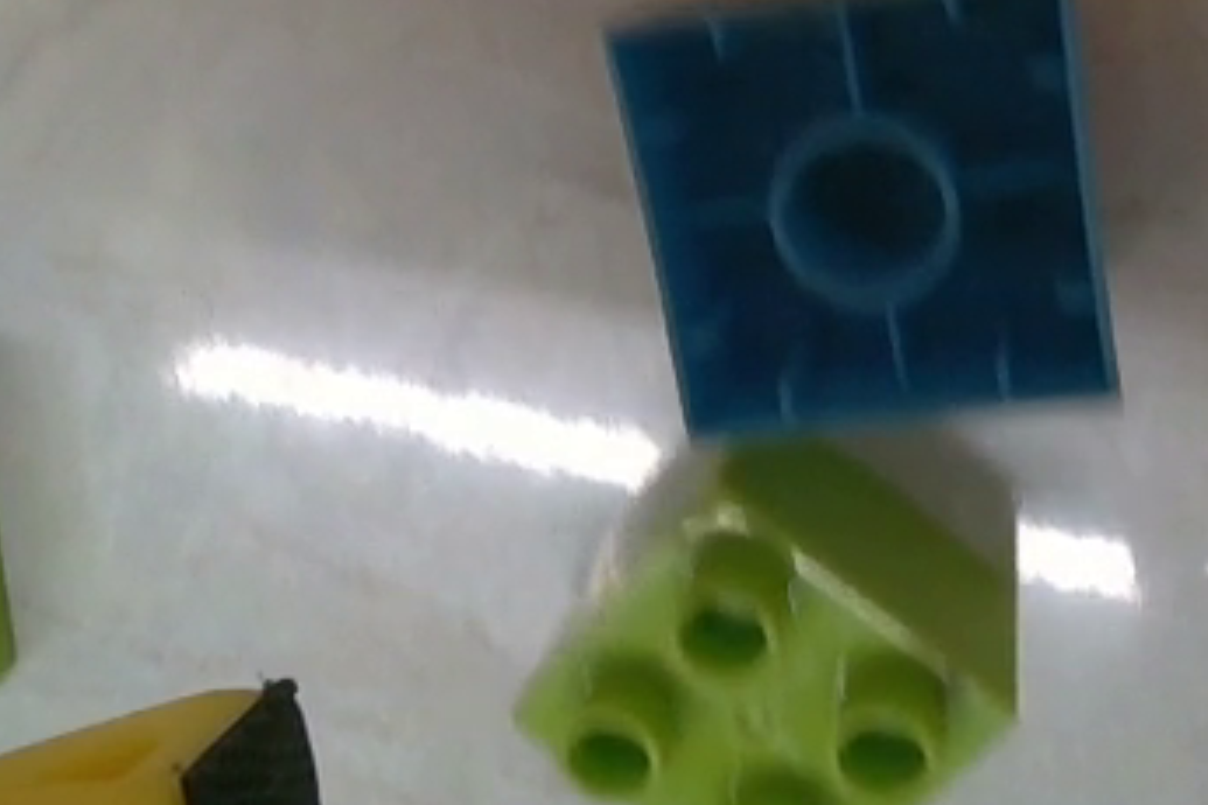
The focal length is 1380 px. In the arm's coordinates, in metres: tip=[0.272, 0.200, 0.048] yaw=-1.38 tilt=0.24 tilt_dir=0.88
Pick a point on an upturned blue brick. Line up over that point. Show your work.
Upturned blue brick: pixel (870, 211)
Spot straight below the gripper: (813, 616)
Offset right in the picture ≈ 0.004 m
Offset up in the picture ≈ 0.034 m
Picture right, in the arm's axes = (cos(yaw), sin(yaw)) = (cos(-1.38), sin(-1.38)) = (0.190, -0.982)
Picture up, in the arm's axes = (-sin(yaw), cos(yaw)) = (0.982, 0.190)
Move = offset right × picture right + offset up × picture up = 0.004 × (0.190, -0.982) + 0.034 × (0.982, 0.190) = (0.034, 0.003) m
Goal = tip + move = (0.272, 0.200) + (0.034, 0.003) = (0.306, 0.203) m
Length of the move = √(0.034² + 0.003²) = 0.034 m
Lined up to begin with (within 0.02 m)? 0.034 ≥ 0.02, so no
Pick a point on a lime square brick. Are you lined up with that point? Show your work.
Lime square brick: pixel (768, 680)
Spot straight below the gripper: (813, 616)
Offset right in the picture ≈ -0.003 m
Offset up in the picture ≈ -0.005 m
Picture right, in the arm's axes = (cos(yaw), sin(yaw)) = (cos(-1.38), sin(-1.38)) = (0.190, -0.982)
Picture up, in the arm's axes = (-sin(yaw), cos(yaw)) = (0.982, 0.190)
Move = offset right × picture right + offset up × picture up = -0.003 × (0.190, -0.982) + (-0.005) × (0.982, 0.190) = (-0.005, 0.002) m
Goal = tip + move = (0.272, 0.200) + (-0.005, 0.002) = (0.267, 0.202) m
Length of the move = √((-0.005)² + 0.002²) = 0.005 m
Lined up (within 0.02 m)? 0.005 < 0.02, so yes
